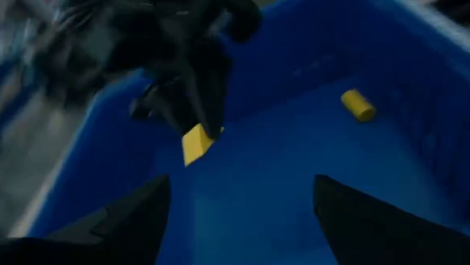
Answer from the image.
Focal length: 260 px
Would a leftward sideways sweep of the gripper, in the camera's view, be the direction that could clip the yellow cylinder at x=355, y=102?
no
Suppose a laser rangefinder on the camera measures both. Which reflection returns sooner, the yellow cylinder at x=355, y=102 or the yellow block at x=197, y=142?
the yellow block
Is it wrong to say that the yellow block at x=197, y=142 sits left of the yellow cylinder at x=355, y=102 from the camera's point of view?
no
